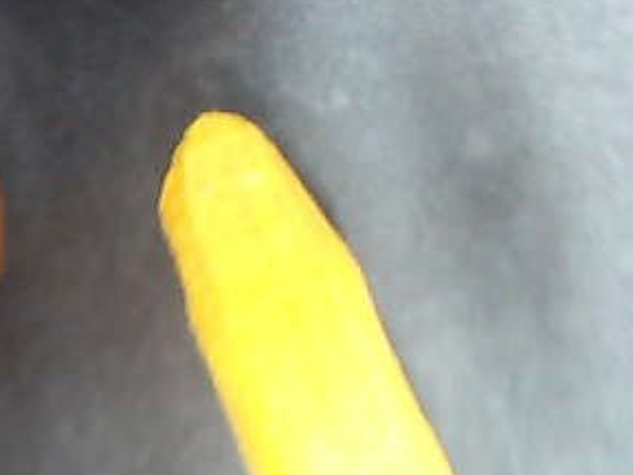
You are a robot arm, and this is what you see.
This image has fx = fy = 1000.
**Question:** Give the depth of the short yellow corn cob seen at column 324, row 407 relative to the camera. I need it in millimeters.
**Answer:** Roughly 207 millimeters.

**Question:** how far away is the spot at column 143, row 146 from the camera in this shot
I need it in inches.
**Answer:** About 10 inches.

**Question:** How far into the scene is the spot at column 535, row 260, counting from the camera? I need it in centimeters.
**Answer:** The camera is 26 centimeters from the spot at column 535, row 260.

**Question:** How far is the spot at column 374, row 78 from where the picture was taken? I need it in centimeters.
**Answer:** Roughly 27 centimeters from the viewpoint.

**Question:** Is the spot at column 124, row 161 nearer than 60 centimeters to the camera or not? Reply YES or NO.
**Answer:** YES.

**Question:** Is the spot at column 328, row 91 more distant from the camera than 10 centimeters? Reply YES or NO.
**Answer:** YES.

